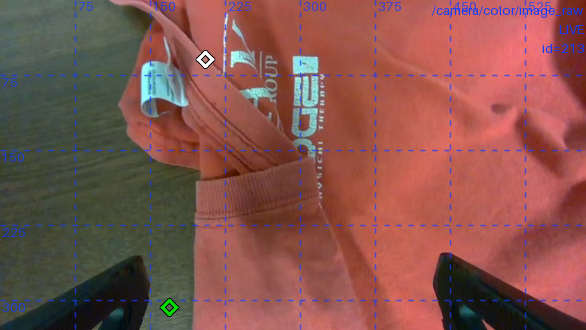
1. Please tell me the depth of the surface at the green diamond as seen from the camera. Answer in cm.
Close to 16 cm.
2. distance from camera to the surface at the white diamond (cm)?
Around 16 cm.
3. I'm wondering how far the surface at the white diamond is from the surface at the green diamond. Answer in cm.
Around 14 cm, point to point.
